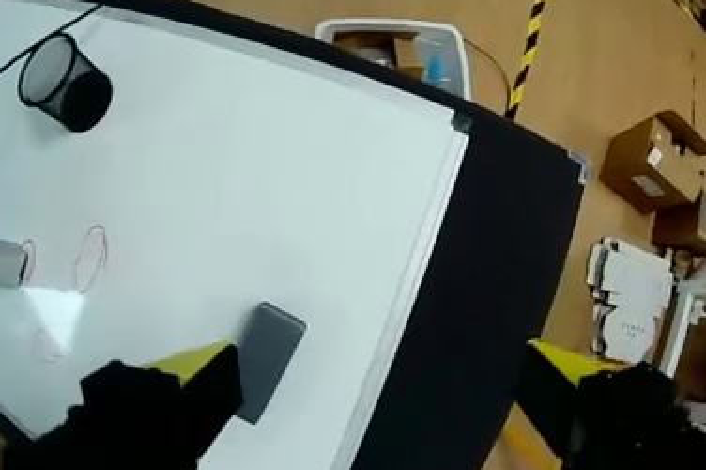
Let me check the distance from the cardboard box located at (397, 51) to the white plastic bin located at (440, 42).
Roughly 6.6 inches.
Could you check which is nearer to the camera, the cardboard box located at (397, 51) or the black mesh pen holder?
The black mesh pen holder.
